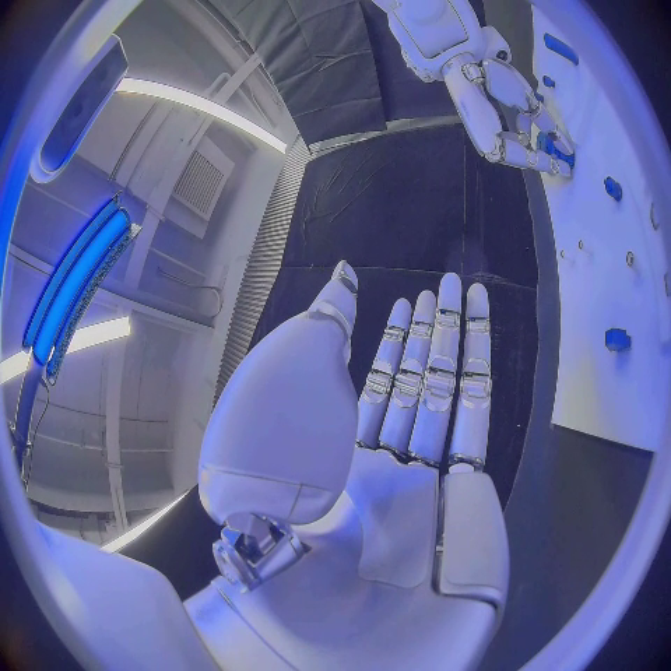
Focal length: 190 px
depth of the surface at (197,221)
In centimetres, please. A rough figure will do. 144 centimetres.
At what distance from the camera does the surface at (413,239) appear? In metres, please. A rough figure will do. It's roughly 0.73 metres from the lens.
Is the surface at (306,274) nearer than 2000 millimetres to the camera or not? yes
